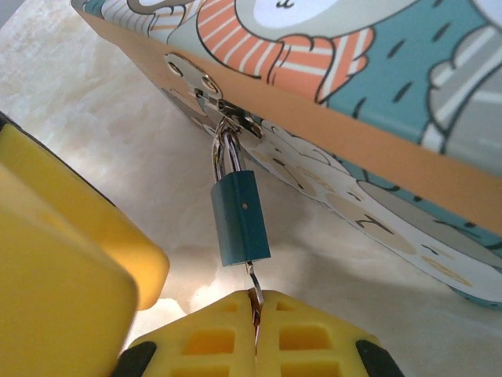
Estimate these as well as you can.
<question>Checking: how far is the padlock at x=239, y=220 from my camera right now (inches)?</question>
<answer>3.5 inches.</answer>
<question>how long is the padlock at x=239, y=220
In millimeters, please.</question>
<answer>44 millimeters.</answer>
